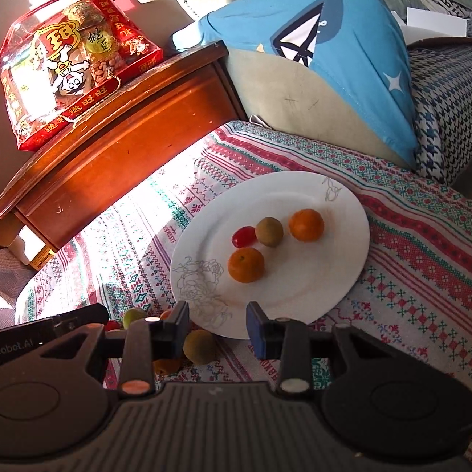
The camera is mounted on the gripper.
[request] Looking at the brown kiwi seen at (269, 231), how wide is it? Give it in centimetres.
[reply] 3
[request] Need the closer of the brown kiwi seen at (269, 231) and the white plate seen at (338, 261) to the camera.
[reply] white plate
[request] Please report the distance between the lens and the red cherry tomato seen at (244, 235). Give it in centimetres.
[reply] 26
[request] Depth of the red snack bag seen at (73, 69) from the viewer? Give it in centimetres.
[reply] 43
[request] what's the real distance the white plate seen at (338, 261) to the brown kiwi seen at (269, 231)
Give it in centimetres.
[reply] 7
